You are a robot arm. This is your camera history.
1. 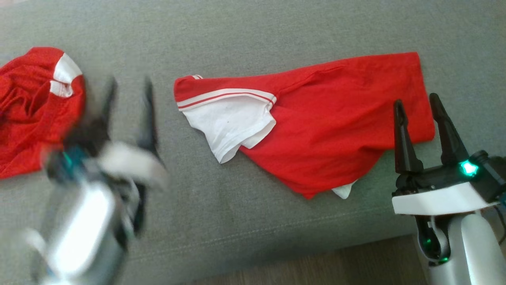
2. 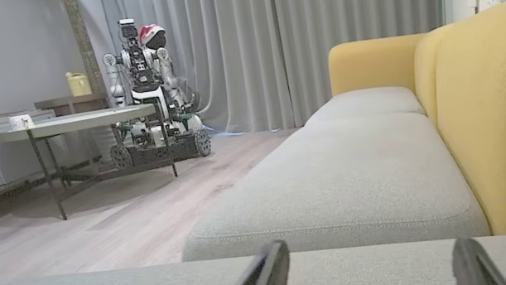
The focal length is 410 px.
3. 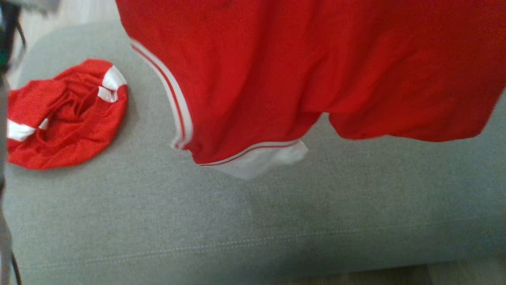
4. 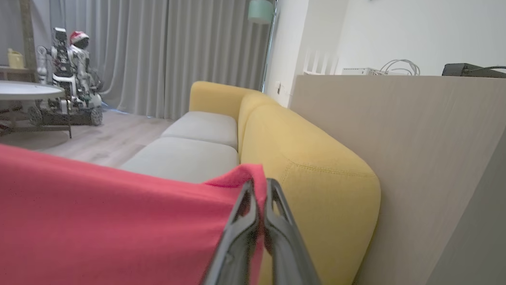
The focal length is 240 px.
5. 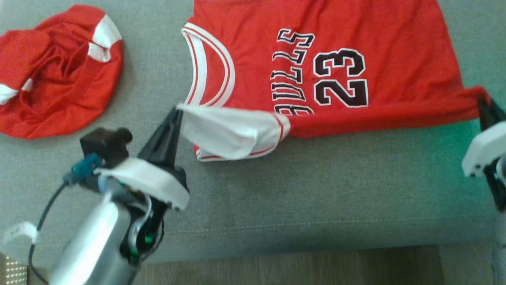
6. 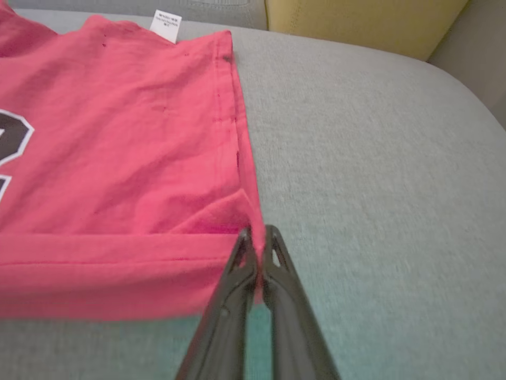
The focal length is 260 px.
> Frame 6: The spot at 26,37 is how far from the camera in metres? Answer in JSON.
{"result_m": 0.23}
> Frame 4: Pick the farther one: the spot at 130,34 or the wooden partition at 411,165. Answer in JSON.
{"result": "spot at 130,34"}
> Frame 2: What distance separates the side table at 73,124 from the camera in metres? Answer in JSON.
{"result_m": 2.29}
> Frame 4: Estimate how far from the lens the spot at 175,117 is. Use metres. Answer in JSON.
{"result_m": 3.75}
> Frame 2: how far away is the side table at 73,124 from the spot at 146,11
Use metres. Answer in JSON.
{"result_m": 2.27}
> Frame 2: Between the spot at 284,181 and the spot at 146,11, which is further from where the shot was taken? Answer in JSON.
{"result": "spot at 146,11"}
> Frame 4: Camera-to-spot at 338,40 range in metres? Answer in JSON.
{"result_m": 1.73}
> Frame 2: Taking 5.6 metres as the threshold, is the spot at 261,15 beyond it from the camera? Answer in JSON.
{"result": false}
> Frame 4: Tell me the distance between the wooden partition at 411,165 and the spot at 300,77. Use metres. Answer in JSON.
{"result_m": 1.26}
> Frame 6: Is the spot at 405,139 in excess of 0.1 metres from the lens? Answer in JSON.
{"result": true}
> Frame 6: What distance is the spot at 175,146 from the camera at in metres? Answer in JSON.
{"result_m": 0.19}
